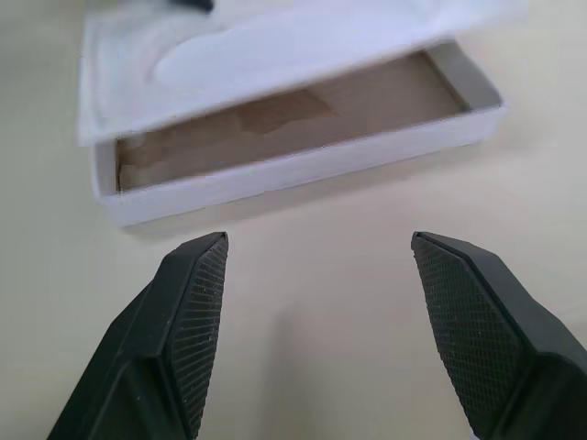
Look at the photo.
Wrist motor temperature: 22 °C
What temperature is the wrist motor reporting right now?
The wrist motor is reporting 22 °C.
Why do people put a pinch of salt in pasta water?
Salt in the water seasons the pasta as it cooks.
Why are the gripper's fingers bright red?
They aren't red; the gripper's fingers are dark grey or black.
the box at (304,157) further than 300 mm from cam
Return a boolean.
False
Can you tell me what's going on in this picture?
Two dark ridged gripper fingers reach over a pale surface toward a shallow white box whose lid is partly off, showing a brownish inside.
